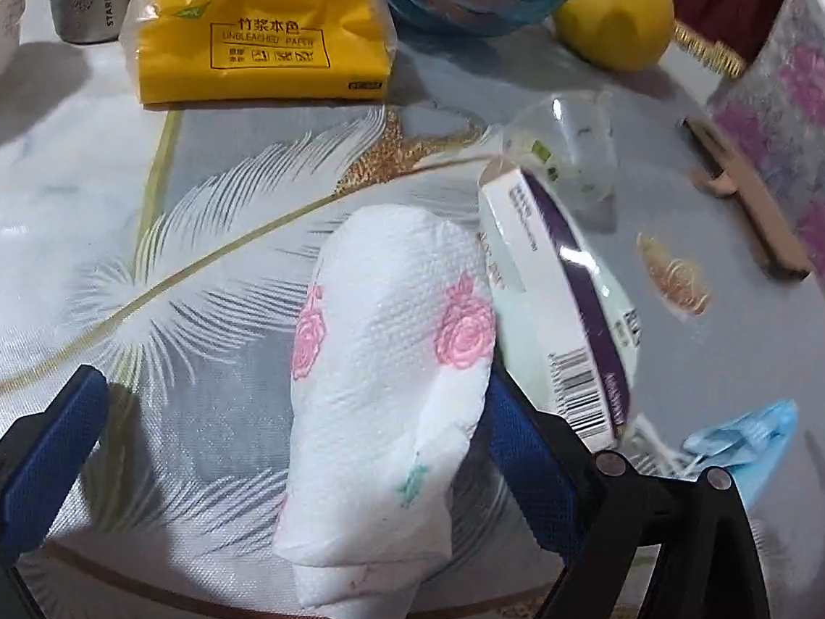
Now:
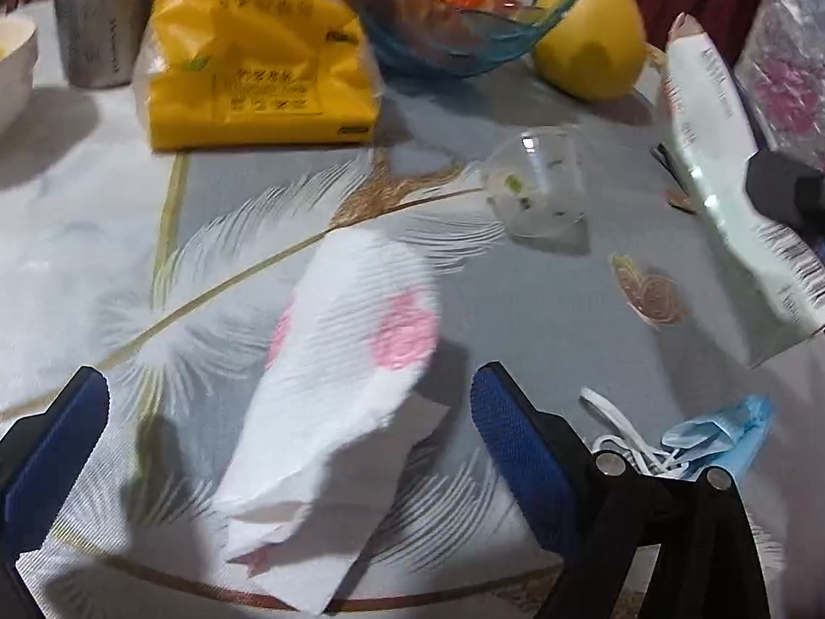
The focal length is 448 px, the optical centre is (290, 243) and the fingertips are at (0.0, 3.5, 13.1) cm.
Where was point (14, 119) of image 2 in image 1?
out of view
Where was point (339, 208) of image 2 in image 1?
[345, 171]
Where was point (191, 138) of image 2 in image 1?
[185, 92]
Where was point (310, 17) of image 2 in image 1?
out of view
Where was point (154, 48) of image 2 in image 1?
out of view
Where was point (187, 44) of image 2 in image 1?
out of view
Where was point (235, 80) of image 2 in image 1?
[235, 29]
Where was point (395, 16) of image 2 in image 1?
out of view
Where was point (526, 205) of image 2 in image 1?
[553, 175]
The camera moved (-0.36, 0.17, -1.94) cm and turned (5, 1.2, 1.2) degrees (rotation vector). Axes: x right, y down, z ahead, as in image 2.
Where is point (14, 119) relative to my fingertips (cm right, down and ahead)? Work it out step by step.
In image 1: out of view, so can't triangulate
Estimated depth: about 21.0 cm
Right of the camera: about -15.6 cm
Down from the camera: about -7.0 cm
Offset = (right, down, depth) - fingertips = (-15.6, -7.0, 21.0) - (0.0, 3.5, 13.1) = (-15.6, -10.5, 7.9) cm
Between the fingers? no
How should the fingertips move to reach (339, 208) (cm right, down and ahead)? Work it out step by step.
In image 1: (345, 171)
Lens distortion: small
Without the rotation = (345, 171) rotated by (-5, -1.2, -1.2) degrees = (334, 210)
Shift in x = 334 - 339 = -5 px, too small to triangulate
Estimated depth: about 20.2 cm
Right of the camera = (x - centre x) * depth / focal length = (339 - 290) * 20.2 / 448 = 2.2 cm
Down from the camera = (y - centre y) * depth / focal length = (208 - 243) * 20.2 / 448 = -1.6 cm
Offset = (right, down, depth) - fingertips = (2.2, -1.6, 20.2) - (0.0, 3.5, 13.1) = (2.2, -5.1, 7.1) cm
Between the fingers? no
